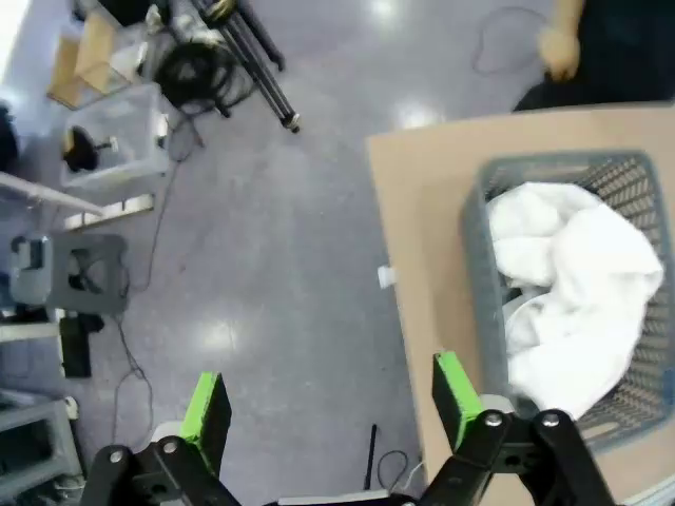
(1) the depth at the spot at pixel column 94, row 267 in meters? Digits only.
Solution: 1.46
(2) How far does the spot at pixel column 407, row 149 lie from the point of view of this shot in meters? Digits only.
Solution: 0.45
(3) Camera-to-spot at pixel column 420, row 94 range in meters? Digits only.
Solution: 1.36
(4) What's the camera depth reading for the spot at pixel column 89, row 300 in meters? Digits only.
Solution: 1.20
